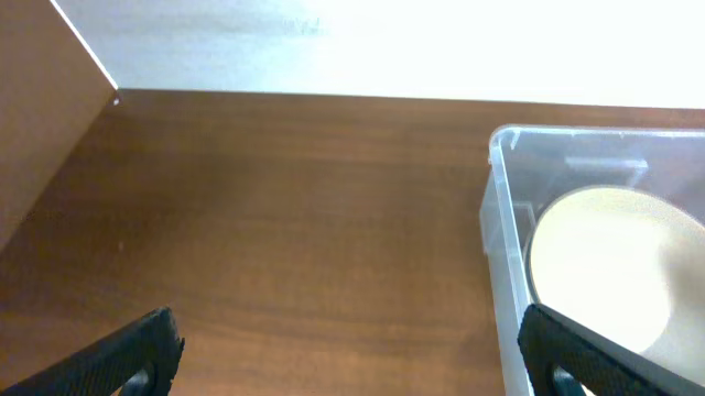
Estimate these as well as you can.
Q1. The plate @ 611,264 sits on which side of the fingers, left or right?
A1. Right.

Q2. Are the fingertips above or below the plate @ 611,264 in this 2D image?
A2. Below.

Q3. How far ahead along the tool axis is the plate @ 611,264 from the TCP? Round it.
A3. 10 inches.

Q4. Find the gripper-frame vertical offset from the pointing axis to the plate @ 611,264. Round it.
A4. Down: 7 inches.

